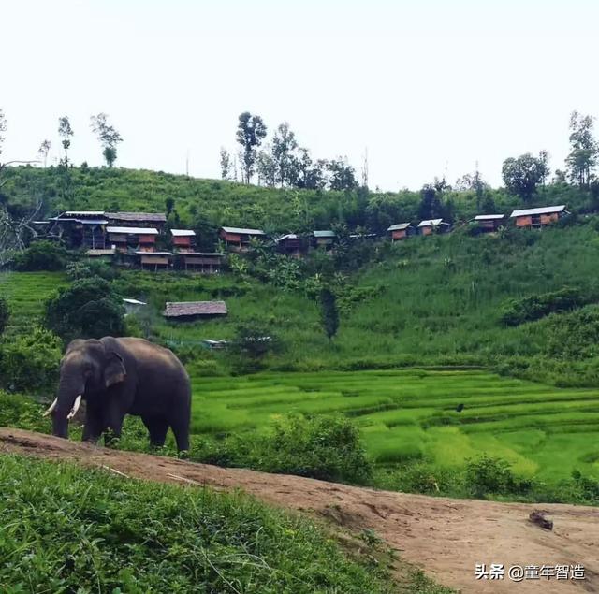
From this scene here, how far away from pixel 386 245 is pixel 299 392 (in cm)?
3877

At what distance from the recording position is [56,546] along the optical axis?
166 inches

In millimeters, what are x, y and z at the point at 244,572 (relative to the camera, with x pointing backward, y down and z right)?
(-4738, 1813, -360)

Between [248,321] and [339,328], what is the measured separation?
6.27 metres

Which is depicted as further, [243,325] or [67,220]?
[67,220]

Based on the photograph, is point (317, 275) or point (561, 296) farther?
point (317, 275)

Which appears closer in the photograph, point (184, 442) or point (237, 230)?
point (184, 442)

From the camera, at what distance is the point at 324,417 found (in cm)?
1606

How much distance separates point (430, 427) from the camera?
25.1m

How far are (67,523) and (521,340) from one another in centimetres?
4124

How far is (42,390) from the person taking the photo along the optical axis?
23141 millimetres

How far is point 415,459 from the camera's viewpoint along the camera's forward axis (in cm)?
2020

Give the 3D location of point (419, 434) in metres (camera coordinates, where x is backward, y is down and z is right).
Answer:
(-23.22, 4.43, 3.87)

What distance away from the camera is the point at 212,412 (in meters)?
25.0

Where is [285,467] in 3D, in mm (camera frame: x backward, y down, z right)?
(-13891, 3280, -261)

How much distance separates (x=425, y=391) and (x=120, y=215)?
40.0m

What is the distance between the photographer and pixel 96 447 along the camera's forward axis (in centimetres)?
1002

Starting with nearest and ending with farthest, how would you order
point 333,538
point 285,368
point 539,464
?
point 333,538 < point 539,464 < point 285,368

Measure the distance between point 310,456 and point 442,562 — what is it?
6.91 metres

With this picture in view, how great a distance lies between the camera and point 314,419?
16547 mm

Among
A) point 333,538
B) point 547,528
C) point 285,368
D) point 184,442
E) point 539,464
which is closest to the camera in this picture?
point 333,538

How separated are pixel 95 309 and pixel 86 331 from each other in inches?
48.1

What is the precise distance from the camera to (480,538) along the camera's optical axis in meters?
8.80
